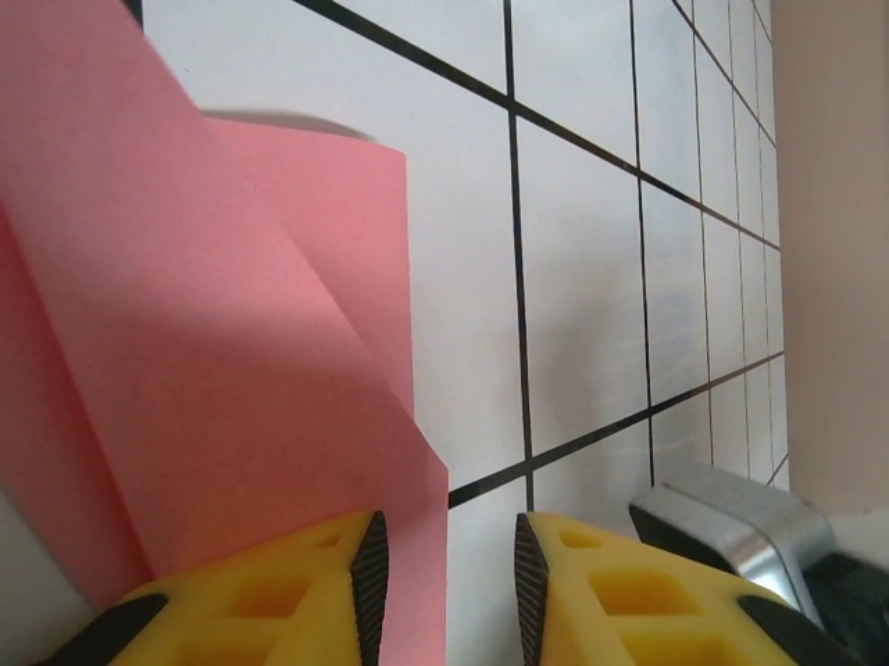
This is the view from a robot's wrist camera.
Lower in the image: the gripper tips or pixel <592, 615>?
Pixel <592, 615>.
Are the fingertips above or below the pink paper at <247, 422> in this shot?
Below.
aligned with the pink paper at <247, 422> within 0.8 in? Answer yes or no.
No.
